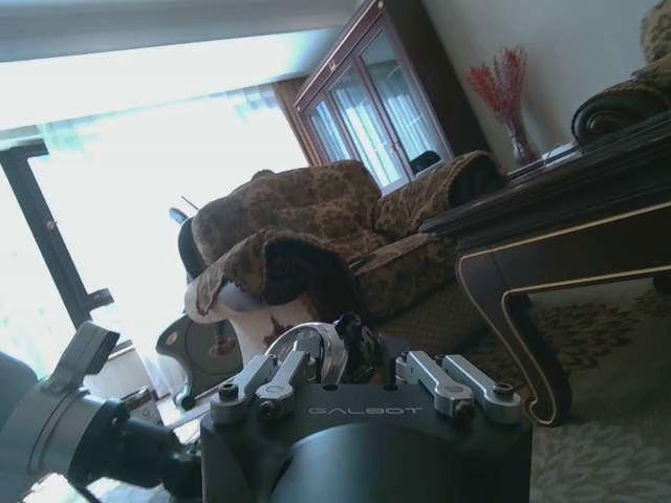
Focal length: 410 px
(1) Please report the distance between the lens and the spot at (166, 239).
Solution: ~363 centimetres
(2) Please report the distance between the lens and the spot at (587, 409).
Solution: ~88 centimetres
(3) Please report the distance between the lens and the spot at (123, 219).
Solution: ~353 centimetres
(4) Please report the distance between the lens and the spot at (184, 231).
Solution: ~188 centimetres
(5) Please report the distance between the lens and the spot at (371, 255).
Solution: ~143 centimetres
(6) Please report the distance between the lens and the spot at (81, 121).
Solution: ~349 centimetres
(7) Measure the straight-line distance from the spot at (123, 219) to the spot at (166, 239).
Solution: ~39 centimetres
(8) Give me the range from the camera to the spot at (134, 124).
Solution: ~366 centimetres
